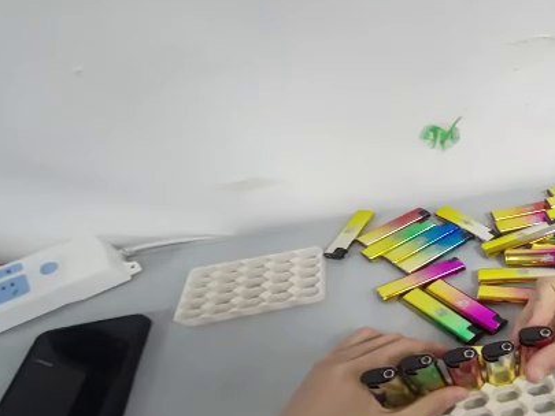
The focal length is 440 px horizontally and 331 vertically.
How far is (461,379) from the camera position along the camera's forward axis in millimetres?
266

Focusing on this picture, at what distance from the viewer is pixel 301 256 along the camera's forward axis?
0.450 metres

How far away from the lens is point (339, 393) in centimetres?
26.9

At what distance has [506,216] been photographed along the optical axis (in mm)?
398

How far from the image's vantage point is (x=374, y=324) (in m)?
0.370

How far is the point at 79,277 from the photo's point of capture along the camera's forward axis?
516 mm

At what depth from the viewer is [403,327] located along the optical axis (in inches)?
14.08

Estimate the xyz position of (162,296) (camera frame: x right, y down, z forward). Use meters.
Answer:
(-0.094, 0.109, 0.501)

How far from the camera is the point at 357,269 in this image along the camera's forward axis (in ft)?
1.400

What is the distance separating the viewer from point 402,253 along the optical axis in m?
0.411
